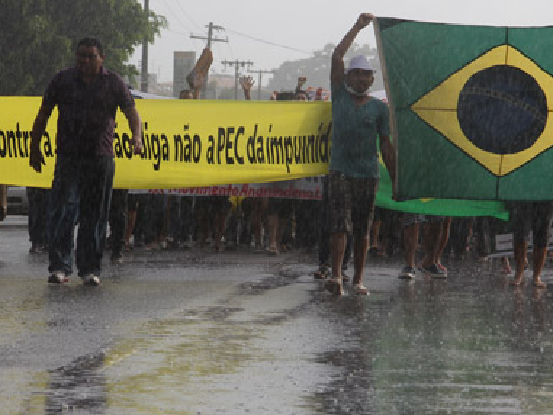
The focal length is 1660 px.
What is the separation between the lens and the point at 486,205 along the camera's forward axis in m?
16.1

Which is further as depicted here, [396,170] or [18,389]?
[396,170]

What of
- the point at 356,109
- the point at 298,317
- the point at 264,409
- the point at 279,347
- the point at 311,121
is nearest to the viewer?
the point at 264,409

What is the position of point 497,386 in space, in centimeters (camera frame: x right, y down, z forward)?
(98, 80, 740)

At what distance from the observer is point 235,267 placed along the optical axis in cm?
1586

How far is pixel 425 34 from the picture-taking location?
48.0 feet

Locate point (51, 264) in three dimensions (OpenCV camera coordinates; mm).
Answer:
(-1769, 451, 12990)

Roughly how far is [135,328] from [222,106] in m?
9.58

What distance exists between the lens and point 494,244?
16.4 meters

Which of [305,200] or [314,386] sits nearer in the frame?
[314,386]

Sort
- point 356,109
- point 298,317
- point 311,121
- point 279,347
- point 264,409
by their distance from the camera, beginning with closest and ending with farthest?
point 264,409 < point 279,347 < point 298,317 < point 356,109 < point 311,121

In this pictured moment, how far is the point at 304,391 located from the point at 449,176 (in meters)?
7.98

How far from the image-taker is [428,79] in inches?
575

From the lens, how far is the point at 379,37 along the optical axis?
47.7ft

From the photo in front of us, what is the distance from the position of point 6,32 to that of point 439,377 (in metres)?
53.8

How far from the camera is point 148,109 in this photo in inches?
742

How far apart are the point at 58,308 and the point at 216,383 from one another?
3657 mm

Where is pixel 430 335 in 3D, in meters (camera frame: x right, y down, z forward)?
(0.89, 0.75, 9.62)

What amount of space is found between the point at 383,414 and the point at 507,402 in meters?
0.71

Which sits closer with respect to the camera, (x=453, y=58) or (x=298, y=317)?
(x=298, y=317)

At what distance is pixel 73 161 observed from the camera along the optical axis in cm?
1293

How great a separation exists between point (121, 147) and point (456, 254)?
4.23 metres

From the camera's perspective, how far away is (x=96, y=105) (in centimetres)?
1286
